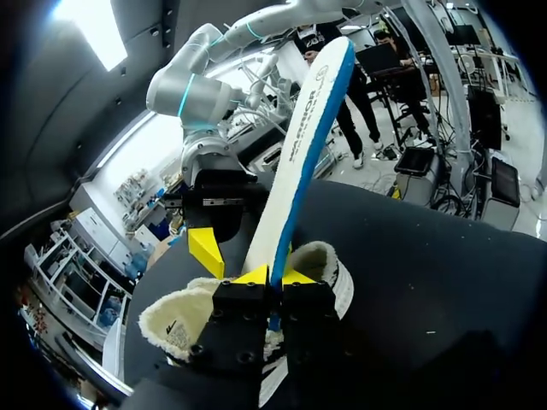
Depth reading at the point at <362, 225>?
0.21 m
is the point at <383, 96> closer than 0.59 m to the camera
nope
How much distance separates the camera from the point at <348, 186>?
0.28 m
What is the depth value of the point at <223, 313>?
0.07 m
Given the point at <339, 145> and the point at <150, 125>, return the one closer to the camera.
the point at <339, 145>
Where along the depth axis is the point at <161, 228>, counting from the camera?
3.46 m
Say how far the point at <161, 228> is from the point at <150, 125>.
2.57 m
